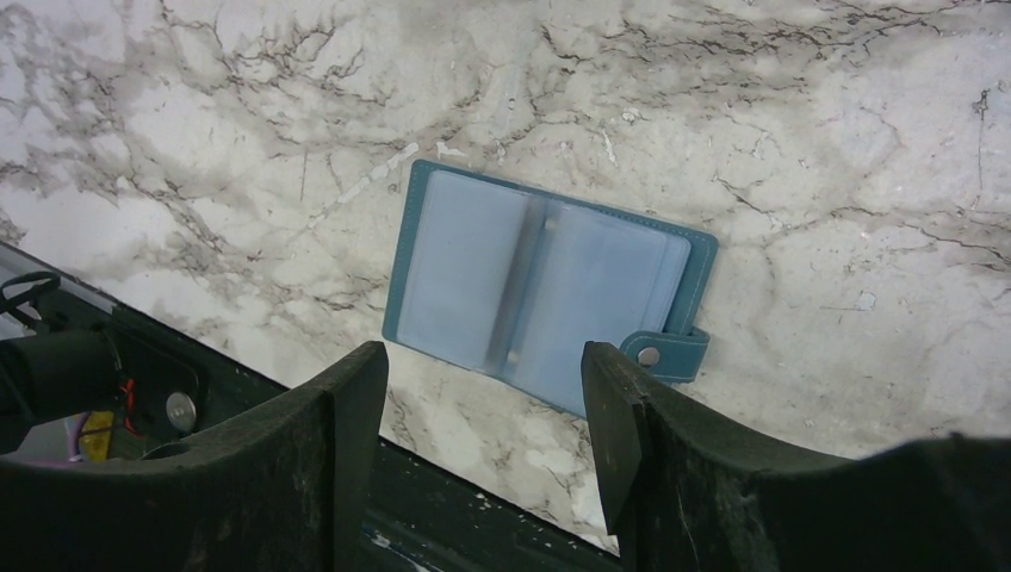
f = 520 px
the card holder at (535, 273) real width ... 3.9 in
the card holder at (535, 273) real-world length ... 6.4 in
